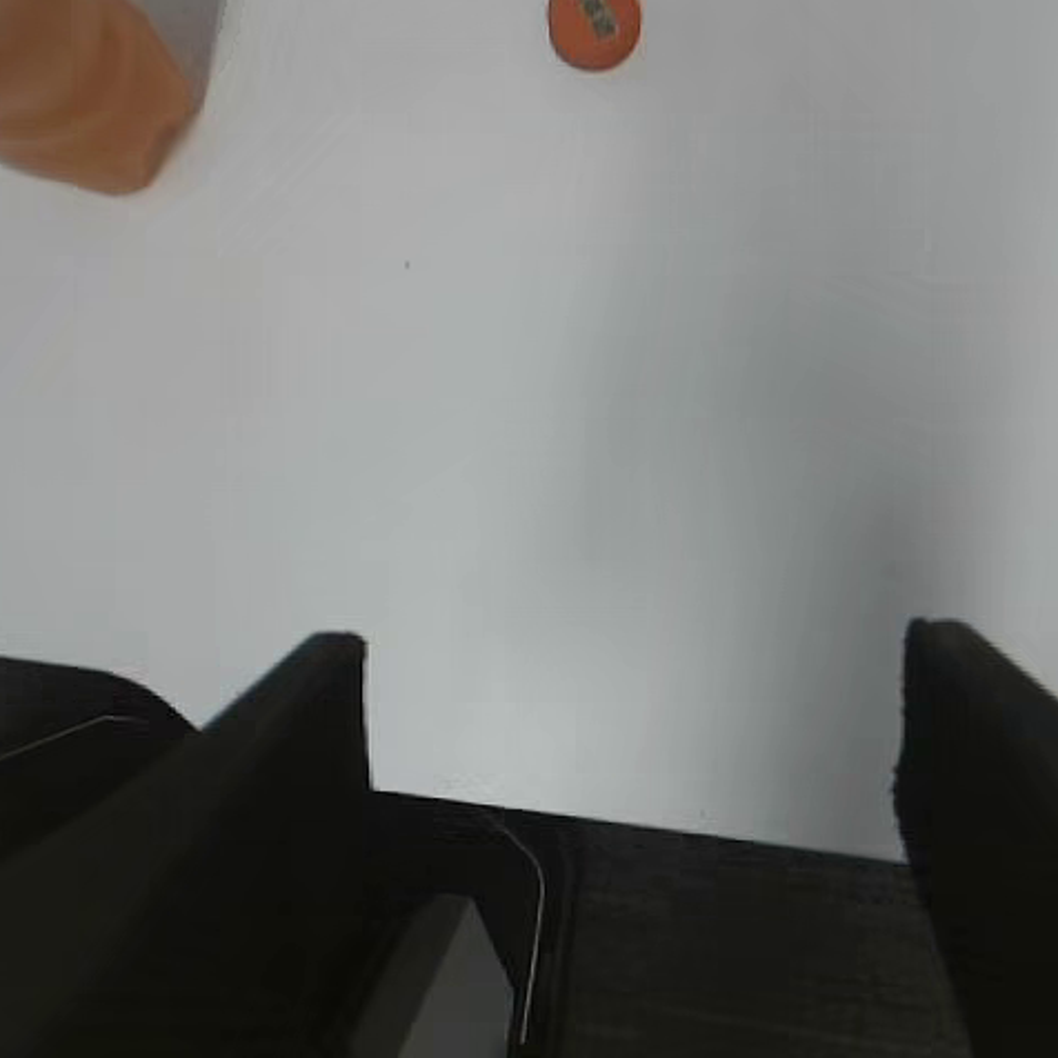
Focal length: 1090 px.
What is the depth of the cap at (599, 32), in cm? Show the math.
Real size ≈ 2.9 cm
Opposite edges: (550, 32), (641, 32)
Size in pixels = 641 - 550 = 91 px
Depth = focal length × real size / size in pixels = 1090 × 2.9 / 91 = 34.7 cm
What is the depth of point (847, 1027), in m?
1.070
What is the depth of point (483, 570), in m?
0.340
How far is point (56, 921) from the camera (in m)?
0.069
